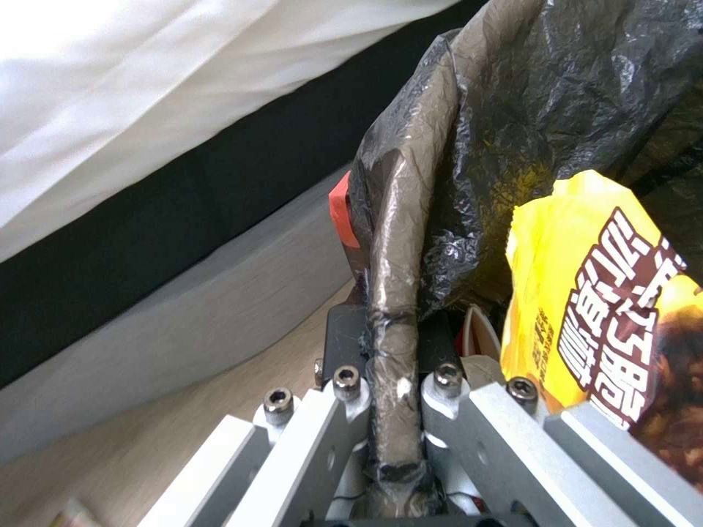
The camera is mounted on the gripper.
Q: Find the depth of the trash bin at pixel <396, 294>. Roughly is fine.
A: Around 0.11 m.
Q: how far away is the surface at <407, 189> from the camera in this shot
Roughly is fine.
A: Around 0.11 m.
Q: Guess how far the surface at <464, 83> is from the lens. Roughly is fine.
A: Around 0.12 m.
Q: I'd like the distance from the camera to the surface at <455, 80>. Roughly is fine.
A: Around 0.12 m.
